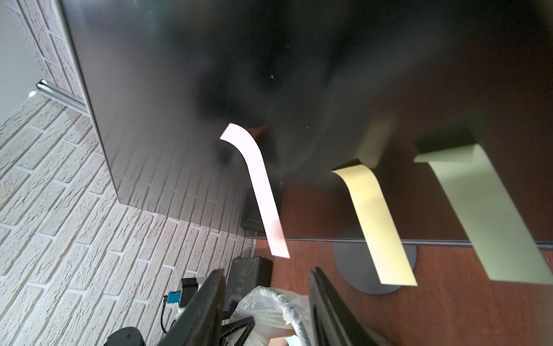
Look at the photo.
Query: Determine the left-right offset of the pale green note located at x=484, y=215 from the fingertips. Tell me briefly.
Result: Approximately 101 millimetres to the right.
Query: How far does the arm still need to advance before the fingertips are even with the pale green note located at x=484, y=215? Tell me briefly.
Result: Around 10 millimetres forward.
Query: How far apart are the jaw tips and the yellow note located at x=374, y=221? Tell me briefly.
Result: 73 millimetres.
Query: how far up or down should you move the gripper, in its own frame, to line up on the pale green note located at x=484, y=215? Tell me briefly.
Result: A correction of 30 millimetres up.
